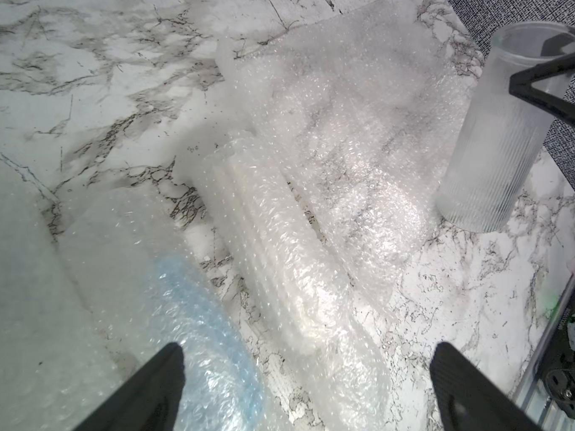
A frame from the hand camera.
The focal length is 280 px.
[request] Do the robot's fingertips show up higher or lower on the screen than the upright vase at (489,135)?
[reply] In the image, the robot's fingertips appear lower than the upright vase at (489,135).
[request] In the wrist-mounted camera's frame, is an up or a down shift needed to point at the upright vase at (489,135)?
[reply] Needs to go up.
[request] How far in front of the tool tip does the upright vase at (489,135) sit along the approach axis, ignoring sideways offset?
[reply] About 19 cm, forward only.
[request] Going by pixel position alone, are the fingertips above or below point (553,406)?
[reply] In the shot, the fingertips are above point (553,406).
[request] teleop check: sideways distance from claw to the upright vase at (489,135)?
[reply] From here, 17 cm to the right.
